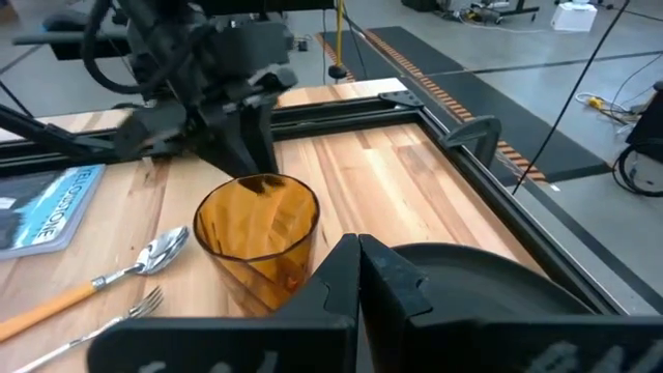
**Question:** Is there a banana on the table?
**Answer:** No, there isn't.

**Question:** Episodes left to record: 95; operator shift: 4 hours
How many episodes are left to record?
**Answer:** There are 95 episodes left to record.

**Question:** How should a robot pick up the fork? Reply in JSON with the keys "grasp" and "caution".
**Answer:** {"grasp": "pinch it across the handle", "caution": "keep the tines from catching on anything"}

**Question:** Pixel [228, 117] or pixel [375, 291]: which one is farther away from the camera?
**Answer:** pixel [228, 117]

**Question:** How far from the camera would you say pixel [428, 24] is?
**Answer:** approximately 3.90 meters

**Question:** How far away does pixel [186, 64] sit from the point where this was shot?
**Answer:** approximately 0.26 meters

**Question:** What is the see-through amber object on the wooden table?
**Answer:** It is an amber drinking cup.

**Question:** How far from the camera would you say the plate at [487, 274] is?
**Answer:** approximately 0.31 meters

